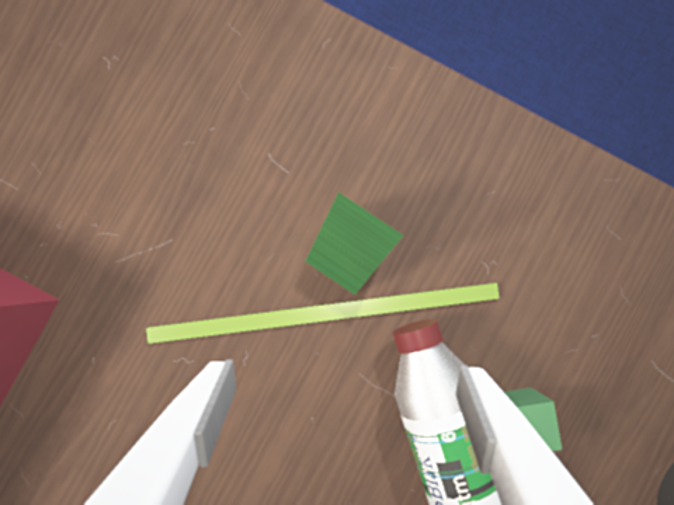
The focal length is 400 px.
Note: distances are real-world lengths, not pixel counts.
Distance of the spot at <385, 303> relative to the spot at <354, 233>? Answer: about 6.9 cm
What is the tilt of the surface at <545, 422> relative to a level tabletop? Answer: about 0 deg
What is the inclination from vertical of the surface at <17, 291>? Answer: about 0 deg
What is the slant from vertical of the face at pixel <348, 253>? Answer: about 32 deg
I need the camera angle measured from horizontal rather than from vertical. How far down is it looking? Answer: about 87 deg
